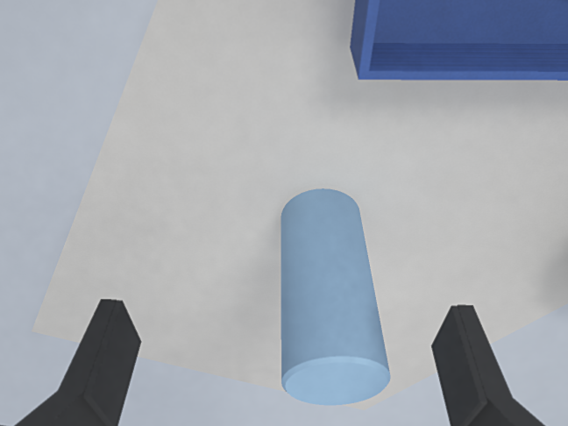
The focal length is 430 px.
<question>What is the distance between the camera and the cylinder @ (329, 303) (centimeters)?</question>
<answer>roughly 14.7 centimeters</answer>
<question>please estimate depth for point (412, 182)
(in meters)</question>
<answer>roughly 0.189 meters</answer>
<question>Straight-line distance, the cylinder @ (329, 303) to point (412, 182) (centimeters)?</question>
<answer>roughly 7.4 centimeters</answer>
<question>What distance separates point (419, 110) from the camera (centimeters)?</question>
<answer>roughly 16.3 centimeters</answer>
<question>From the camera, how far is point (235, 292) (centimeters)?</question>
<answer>roughly 24.7 centimeters</answer>
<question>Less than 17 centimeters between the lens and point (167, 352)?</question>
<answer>no</answer>
